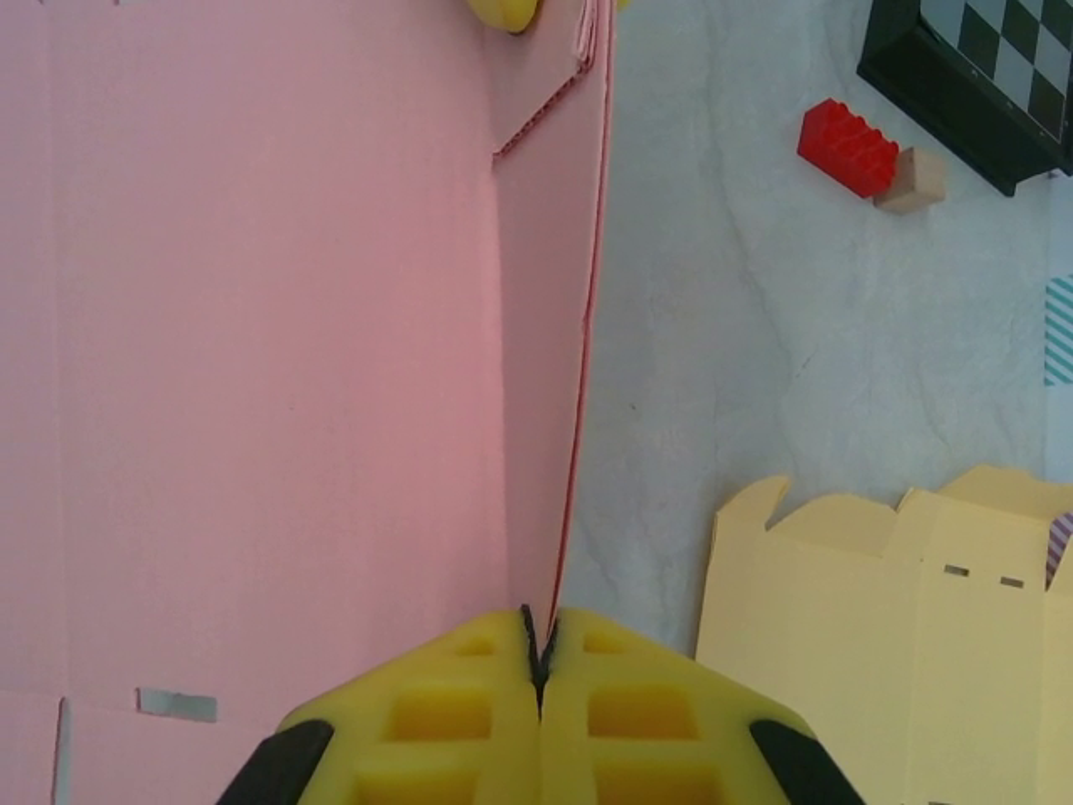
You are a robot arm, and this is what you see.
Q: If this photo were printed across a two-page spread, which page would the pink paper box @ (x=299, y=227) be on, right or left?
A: Left.
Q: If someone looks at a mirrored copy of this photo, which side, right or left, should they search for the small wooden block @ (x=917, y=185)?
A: Left.
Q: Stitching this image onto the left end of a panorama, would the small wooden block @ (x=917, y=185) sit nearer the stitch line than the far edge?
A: Yes.
